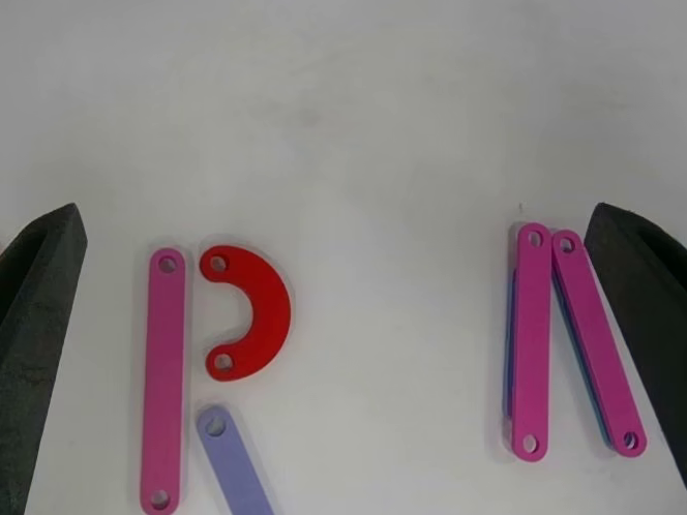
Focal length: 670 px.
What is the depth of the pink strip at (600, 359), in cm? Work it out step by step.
Actual size: about 13.0 cm
Opposite edges: (559, 232), (632, 456)
Size in pixels = sqrt((632 - 559)^2 + (456 - 232)^2) = 236 px
Depth = focal length * actual size / size in pixels = 670 * 13.0 / 236 = 36.9 cm
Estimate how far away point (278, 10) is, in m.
0.390
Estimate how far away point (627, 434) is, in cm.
36.5
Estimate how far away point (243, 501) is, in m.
0.320
